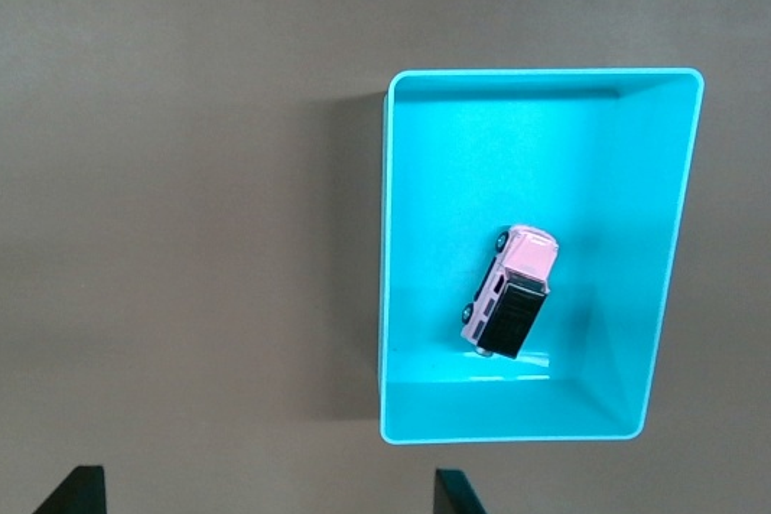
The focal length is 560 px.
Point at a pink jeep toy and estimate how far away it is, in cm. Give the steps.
Position in the image: (500, 315)
Edge pixels: (481, 354), (539, 230)
Apparent span = √((539 − 481)² + (354 − 230)²) = 137 px
Physical span ≈ 12.4 cm
Depth = focal length × physical span / apparent span = 560 × 12.4 / 137 = 50.7 cm
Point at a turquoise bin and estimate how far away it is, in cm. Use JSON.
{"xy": [576, 153], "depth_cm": 50.9}
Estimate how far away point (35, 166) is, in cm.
51.4
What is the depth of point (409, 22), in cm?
48.2
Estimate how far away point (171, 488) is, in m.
0.605
